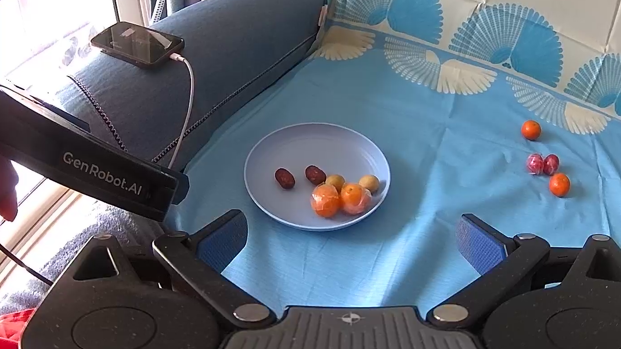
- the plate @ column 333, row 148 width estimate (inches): 7.7
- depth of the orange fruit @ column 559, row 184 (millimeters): 457
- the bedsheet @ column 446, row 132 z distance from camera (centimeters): 57.5
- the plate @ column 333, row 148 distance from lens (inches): 20.1
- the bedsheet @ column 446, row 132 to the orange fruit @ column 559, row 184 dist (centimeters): 21.7
